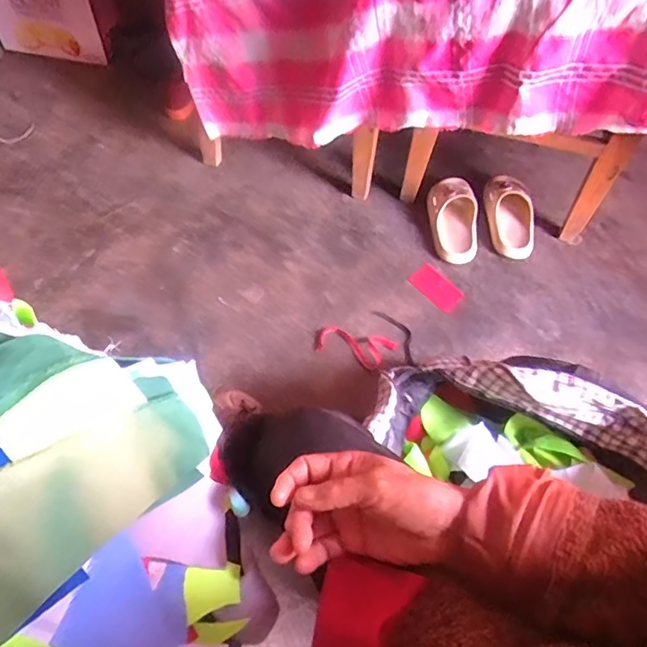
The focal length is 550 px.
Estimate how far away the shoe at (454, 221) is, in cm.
114.1
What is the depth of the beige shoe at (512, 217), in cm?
115.3
